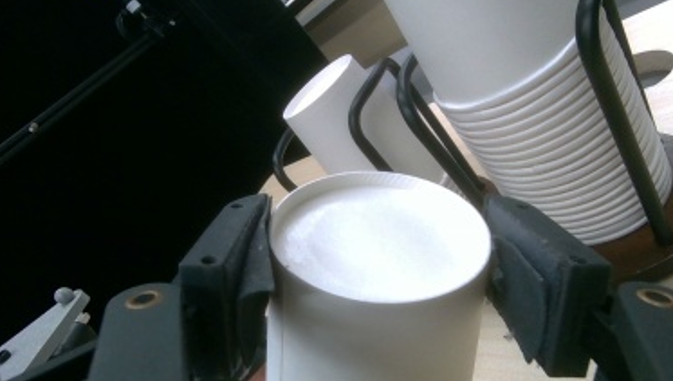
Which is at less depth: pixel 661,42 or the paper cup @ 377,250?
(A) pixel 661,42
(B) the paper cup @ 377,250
(B) the paper cup @ 377,250
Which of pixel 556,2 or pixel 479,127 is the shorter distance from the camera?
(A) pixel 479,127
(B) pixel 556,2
(B) pixel 556,2
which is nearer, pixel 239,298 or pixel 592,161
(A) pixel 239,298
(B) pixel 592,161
(A) pixel 239,298
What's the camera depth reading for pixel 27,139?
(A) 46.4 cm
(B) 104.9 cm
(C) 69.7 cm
(B) 104.9 cm
